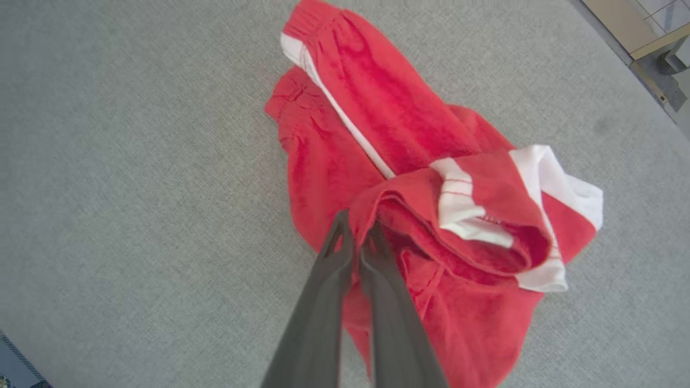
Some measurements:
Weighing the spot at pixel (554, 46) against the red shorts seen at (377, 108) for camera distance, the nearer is the red shorts seen at (377, 108).
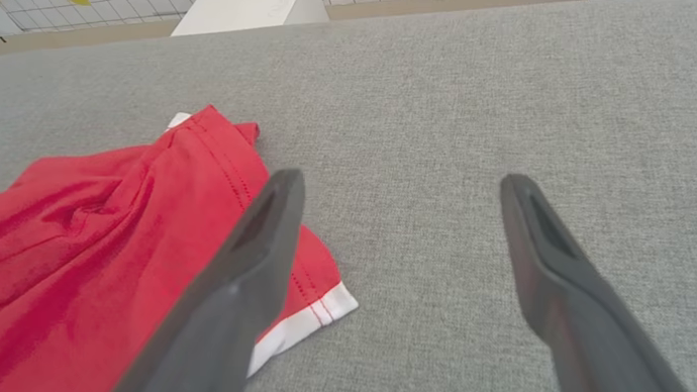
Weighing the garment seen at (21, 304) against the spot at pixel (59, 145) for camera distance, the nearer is the garment seen at (21, 304).
